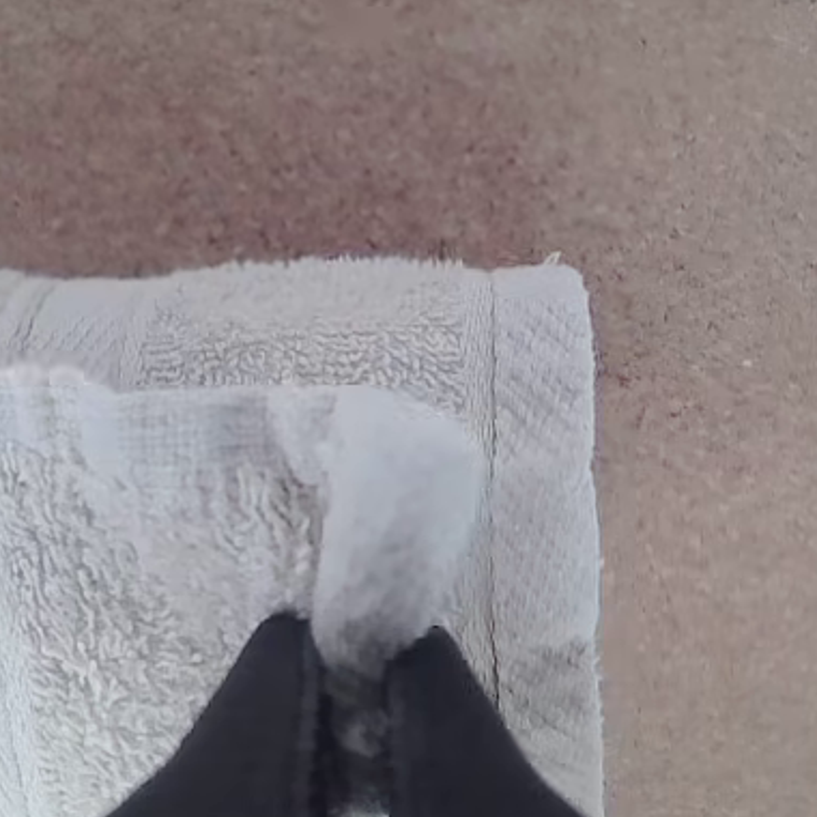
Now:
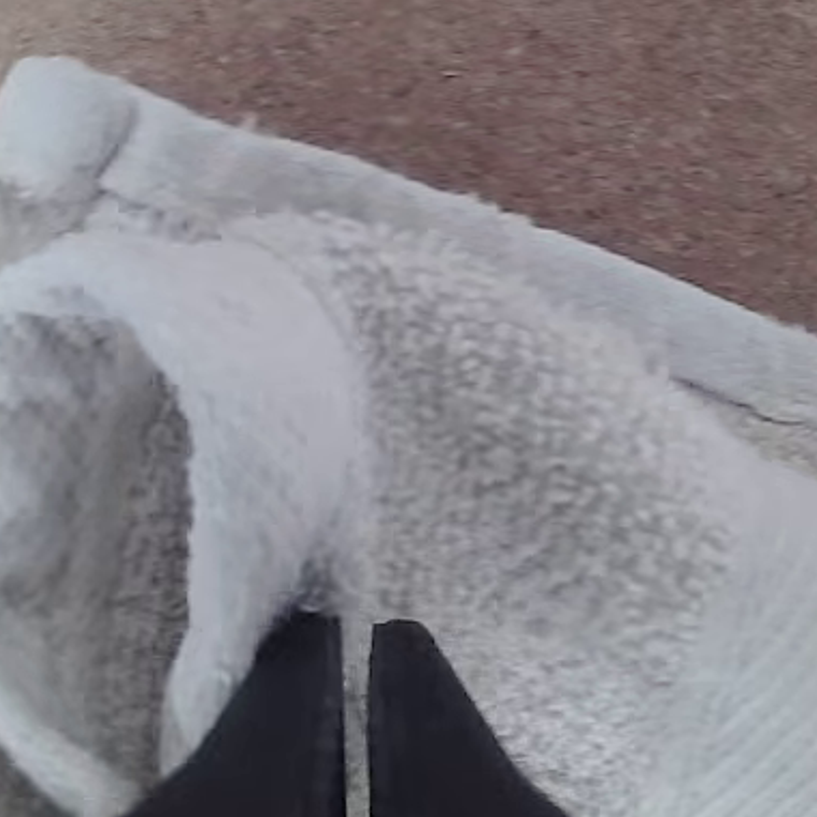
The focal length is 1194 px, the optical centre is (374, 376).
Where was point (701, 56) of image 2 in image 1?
out of view
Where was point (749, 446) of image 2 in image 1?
out of view
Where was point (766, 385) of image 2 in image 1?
out of view
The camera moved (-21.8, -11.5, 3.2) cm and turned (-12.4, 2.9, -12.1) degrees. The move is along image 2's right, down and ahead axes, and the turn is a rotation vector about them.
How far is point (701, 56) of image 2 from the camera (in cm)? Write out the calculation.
Same point in image 1: out of view, so can't triangulate
Estimated depth ≈ 13.9 cm
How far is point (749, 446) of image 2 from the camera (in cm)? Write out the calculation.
Same point in image 1: out of view, so can't triangulate
Estimated depth ≈ 14.1 cm
